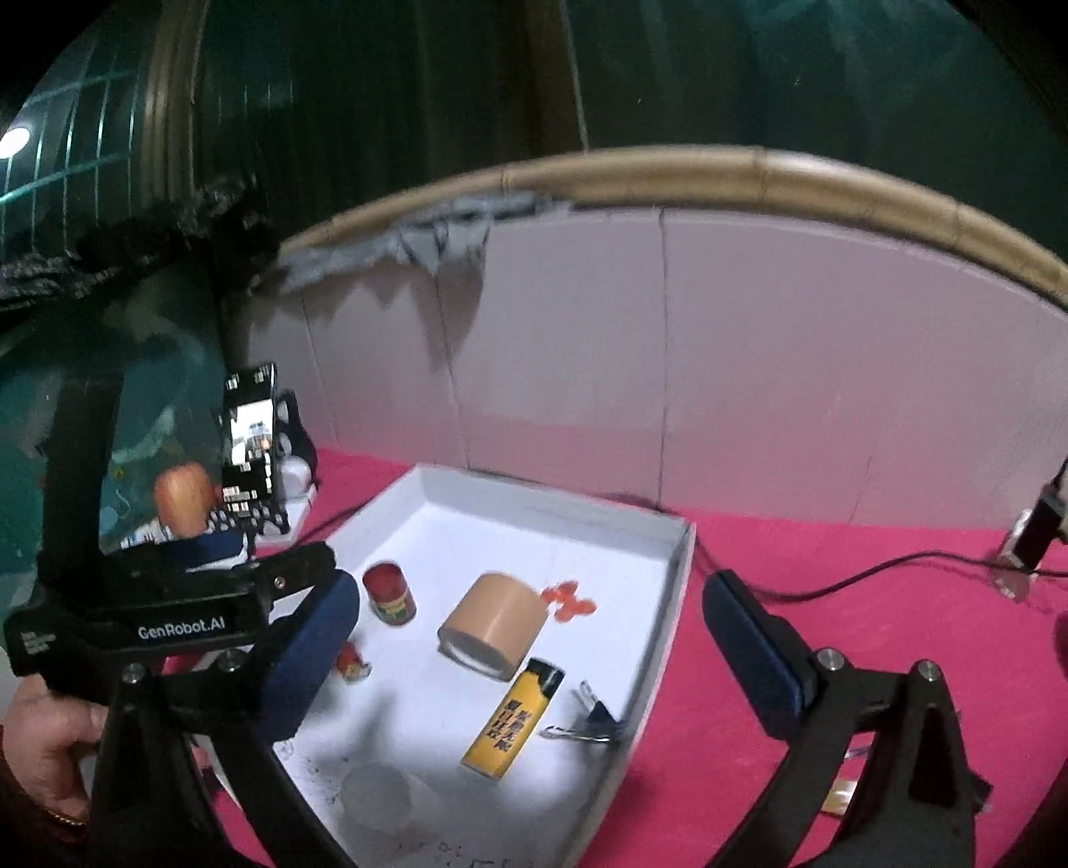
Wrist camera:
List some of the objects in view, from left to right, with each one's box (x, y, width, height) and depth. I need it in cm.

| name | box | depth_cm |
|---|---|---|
| white cardboard tray | [275, 466, 419, 402] | 20.6 |
| small red jar | [362, 562, 54, 64] | 25.2 |
| brown tape roll | [438, 573, 109, 108] | 21.0 |
| yellow lighter | [462, 658, 103, 122] | 17.2 |
| orange flower-shaped piece | [541, 580, 56, 43] | 28.3 |

